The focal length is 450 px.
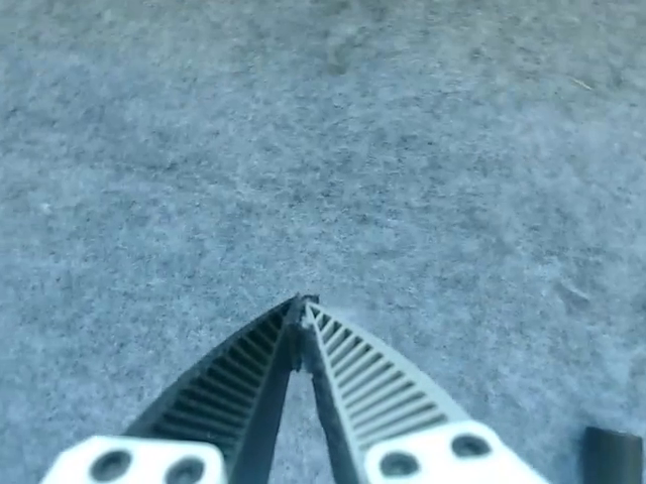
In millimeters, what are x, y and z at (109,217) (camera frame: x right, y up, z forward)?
(-98, 11, 209)

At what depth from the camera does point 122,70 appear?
9.08 inches

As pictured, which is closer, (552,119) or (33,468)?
(33,468)

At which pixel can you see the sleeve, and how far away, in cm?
(613, 454), 16.0 cm

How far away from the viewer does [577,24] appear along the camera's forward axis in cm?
22.3

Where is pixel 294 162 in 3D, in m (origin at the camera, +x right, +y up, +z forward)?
(-0.013, 0.037, 0.211)

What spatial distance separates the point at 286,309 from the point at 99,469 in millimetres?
64

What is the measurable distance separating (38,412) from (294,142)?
158mm

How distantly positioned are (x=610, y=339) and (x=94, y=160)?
0.239m

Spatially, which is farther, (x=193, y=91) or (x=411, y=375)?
(x=193, y=91)

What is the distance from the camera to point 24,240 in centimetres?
20.8

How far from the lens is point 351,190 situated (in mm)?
206

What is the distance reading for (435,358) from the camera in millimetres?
184

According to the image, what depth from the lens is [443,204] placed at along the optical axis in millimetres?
201

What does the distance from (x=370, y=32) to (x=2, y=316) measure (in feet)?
0.707

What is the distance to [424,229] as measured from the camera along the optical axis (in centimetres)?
19.9

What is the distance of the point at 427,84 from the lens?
0.716 ft

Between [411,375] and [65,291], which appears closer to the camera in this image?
[411,375]
